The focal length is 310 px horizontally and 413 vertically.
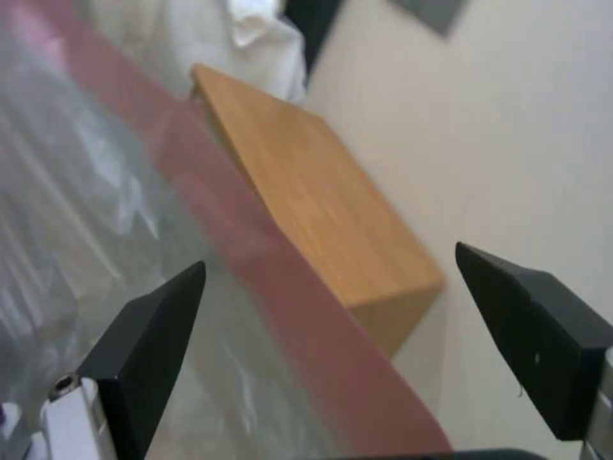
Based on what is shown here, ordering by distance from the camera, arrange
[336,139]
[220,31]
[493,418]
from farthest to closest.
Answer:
[336,139] > [220,31] > [493,418]

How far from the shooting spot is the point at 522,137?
0.470 meters

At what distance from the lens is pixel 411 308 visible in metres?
0.490

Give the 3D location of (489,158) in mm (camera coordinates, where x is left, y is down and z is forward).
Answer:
(-297, -89, 501)

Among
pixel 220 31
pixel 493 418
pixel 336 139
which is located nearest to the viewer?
pixel 493 418

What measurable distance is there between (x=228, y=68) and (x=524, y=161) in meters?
0.530

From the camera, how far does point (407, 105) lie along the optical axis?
60.0 cm

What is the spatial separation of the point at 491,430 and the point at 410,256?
0.247 meters

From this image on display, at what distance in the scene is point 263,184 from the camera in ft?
1.237

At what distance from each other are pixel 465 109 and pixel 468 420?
0.395 metres

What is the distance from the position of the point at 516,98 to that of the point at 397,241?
24.6 cm

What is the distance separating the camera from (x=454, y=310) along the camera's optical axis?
1.760ft

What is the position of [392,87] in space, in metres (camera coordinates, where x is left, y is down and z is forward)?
(-0.172, -0.216, 0.621)

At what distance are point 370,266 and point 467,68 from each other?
1.097ft

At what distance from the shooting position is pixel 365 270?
1.268 ft

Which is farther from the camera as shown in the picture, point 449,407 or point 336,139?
point 336,139

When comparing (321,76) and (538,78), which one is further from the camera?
(321,76)

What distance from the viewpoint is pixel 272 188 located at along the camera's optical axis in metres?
0.383

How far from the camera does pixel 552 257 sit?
1.454 feet

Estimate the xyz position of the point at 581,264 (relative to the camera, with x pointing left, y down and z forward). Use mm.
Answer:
(-377, 34, 421)

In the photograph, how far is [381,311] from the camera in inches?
15.76

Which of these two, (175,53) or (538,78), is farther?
(175,53)

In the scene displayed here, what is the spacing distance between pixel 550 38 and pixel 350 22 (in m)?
0.383
